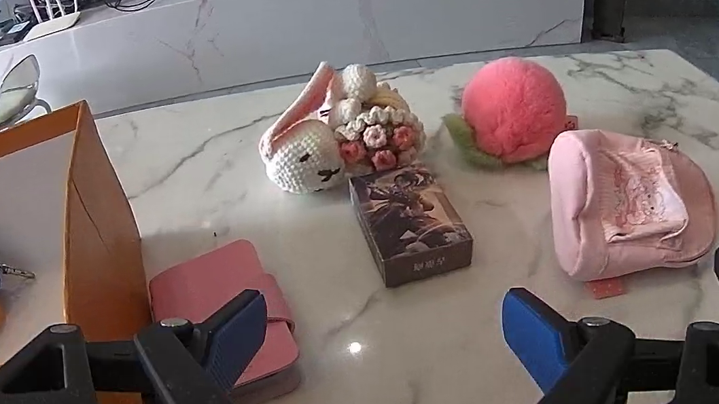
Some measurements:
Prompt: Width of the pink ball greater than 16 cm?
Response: No

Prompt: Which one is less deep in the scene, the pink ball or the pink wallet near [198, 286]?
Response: pink wallet

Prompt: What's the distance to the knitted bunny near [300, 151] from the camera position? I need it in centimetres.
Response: 34.5

